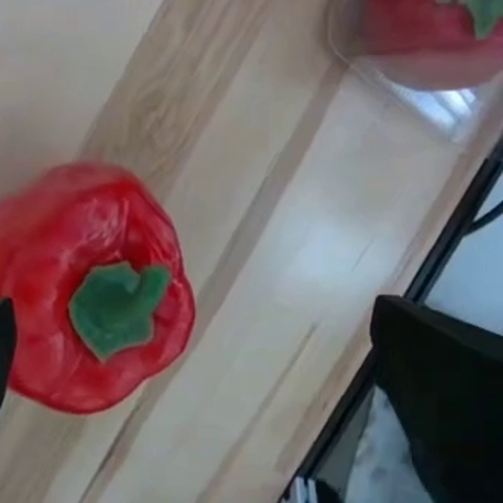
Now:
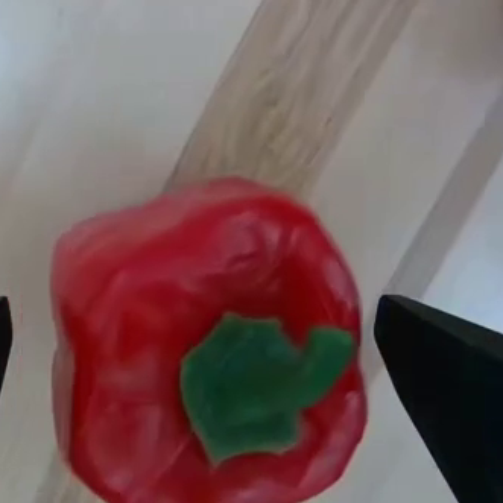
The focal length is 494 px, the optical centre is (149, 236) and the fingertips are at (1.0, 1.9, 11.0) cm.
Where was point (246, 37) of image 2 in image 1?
[136, 56]
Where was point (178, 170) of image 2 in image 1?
[78, 158]
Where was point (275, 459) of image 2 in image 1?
[141, 348]
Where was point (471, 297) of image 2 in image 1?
[290, 238]
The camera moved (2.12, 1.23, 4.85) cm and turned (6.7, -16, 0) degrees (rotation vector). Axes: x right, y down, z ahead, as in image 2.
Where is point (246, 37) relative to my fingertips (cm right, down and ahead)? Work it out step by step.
Same point in image 1: (136, 56)
Lens distortion: small
Corrected for the turn = (136, 56) rotated by (-6.7, 16, 0) degrees = (275, 115)
Disparity in y = 115 − 37 = 78 px
Pixels from centre = 115 − 236 = -121 px
Depth = (focal length × move down − pixels from centre × move ahead) / disparity = (494 × 1.23 − (-121) × 4.85) / 78 = (607.62 − (-586.85)) / 78 = 1194.47 / 78 = 15.3 cm
Right of the camera = (x − centre x) × depth / focal length = (246 − 149) × 15.3 / 494 = 3.0 cm
Down from the camera = (y − centre y) × depth / focal length = (37 − 236) × 15.3 / 494 = -6.2 cm
Offset = (right, down, depth) − fingertips = (3.0, -6.2, 15.3) − (1.0, 1.9, 11.0) = (2.0, -8.1, 4.3) cm
Between the fingers? no
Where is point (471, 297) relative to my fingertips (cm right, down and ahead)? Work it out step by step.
Same point in image 1: (290, 238)
Lens distortion: too large to triangulate
Estimated depth ≈ 18.8 cm
Right of the camera = (x − centre x) × depth / focal length = (471 − 149) × 18.8 / 494 = 12.3 cm
Down from the camera = (y − centre y) × depth / focal length = (297 − 236) × 18.8 / 494 = 2.3 cm
Offset = (right, down, depth) − fingertips = (12.3, 2.3, 18.8) − (1.0, 1.9, 11.0) = (11.3, 0.4, 7.8) cm
Between the fingers? no
